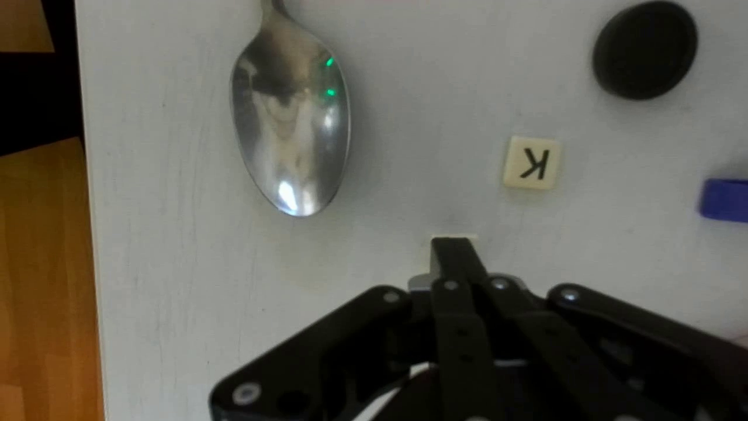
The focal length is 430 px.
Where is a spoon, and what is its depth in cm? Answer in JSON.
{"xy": [292, 117], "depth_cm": 13.6}
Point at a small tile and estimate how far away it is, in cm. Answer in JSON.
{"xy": [455, 236], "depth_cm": 17.2}
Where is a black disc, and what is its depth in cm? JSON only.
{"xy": [645, 49], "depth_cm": 14.3}
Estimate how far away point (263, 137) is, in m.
0.138
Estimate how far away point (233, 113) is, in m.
0.143
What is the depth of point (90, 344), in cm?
92.6
